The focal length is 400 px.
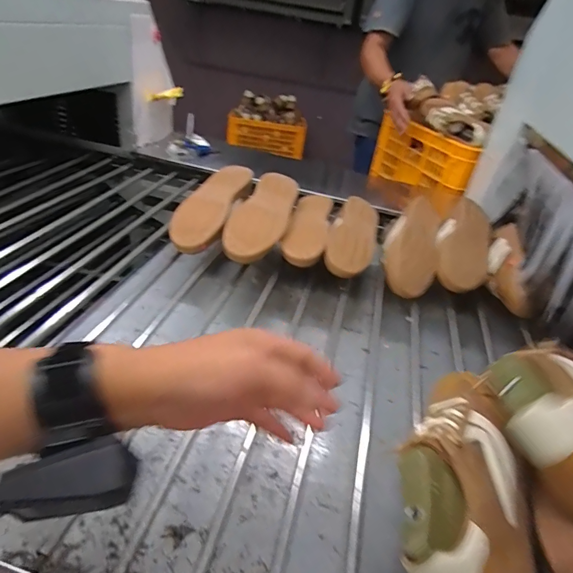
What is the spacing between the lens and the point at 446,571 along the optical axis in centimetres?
30.9

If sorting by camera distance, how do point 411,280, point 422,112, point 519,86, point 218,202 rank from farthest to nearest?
point 422,112
point 519,86
point 218,202
point 411,280

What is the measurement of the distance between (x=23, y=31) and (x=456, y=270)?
866 millimetres

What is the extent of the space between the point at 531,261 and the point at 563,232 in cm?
8.5

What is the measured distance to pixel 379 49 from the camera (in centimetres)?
130.6

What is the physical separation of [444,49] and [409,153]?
14.62 inches

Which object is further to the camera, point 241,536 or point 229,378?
point 241,536

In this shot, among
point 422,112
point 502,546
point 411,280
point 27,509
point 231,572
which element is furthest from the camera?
point 422,112

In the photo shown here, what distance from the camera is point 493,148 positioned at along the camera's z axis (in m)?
1.03

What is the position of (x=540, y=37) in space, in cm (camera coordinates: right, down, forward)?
(54.8, -53.6, 87.2)

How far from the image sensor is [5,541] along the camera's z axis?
0.39 m

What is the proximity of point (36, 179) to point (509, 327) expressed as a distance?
108.8cm

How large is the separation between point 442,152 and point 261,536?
110.6 cm

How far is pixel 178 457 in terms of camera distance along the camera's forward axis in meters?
0.43

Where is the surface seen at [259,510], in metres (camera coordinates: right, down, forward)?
(-0.030, 0.249, 0.450)

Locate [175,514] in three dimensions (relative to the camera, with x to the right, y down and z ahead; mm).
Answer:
(-118, 244, 432)

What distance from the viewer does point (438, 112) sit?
112.8 centimetres

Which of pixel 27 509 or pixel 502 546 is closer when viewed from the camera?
pixel 27 509

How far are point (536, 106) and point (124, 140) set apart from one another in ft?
3.34

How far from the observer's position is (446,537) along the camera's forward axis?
1.070 feet

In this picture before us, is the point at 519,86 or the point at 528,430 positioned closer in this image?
the point at 528,430

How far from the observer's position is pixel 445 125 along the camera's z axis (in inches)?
44.21

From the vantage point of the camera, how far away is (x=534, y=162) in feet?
2.44
